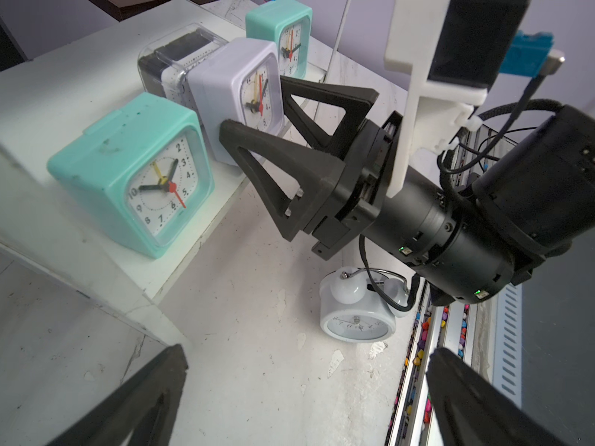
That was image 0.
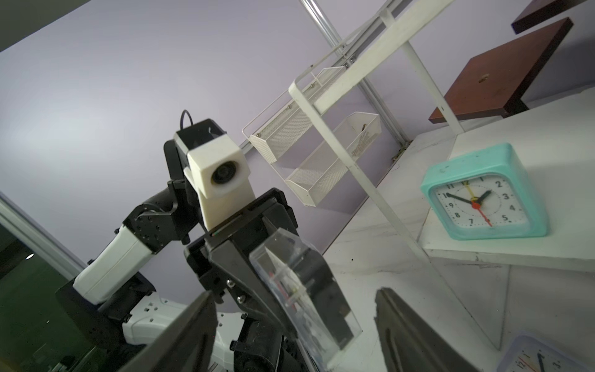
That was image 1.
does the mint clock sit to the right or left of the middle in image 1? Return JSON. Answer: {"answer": "right"}
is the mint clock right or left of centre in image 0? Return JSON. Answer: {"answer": "left"}
